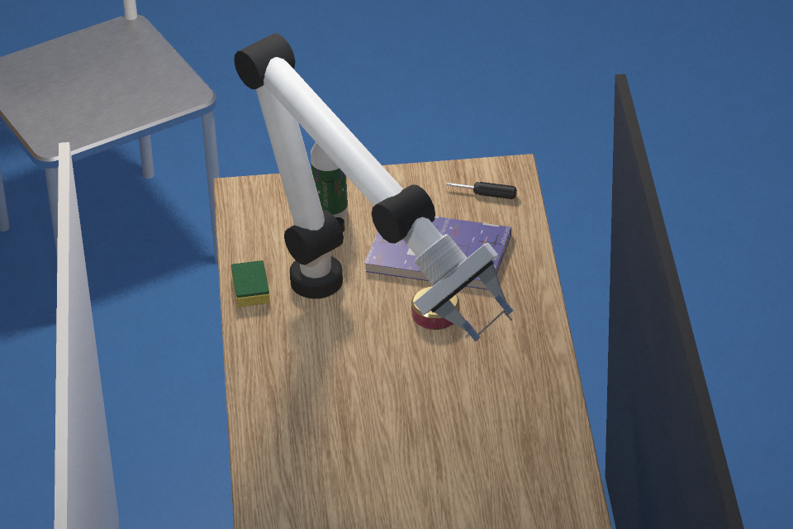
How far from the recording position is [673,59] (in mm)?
6966

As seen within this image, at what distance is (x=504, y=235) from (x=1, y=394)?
1.530m

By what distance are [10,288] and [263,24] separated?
46.23 inches

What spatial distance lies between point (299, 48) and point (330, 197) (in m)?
2.037

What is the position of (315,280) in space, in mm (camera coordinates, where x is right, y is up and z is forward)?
(-143, -29, 4913)

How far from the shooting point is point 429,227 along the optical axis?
4538 millimetres

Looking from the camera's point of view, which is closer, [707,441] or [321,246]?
[707,441]

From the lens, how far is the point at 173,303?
6.288 metres

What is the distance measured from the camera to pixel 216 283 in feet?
20.793

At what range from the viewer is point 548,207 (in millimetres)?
6517

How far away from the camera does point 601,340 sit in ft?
20.167

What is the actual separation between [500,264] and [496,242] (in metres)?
0.045

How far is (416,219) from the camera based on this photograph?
4.533 meters

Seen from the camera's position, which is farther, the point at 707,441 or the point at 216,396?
the point at 216,396

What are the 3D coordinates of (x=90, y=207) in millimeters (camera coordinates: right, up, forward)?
(-726, 134, 6569)

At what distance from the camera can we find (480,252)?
14.807 ft
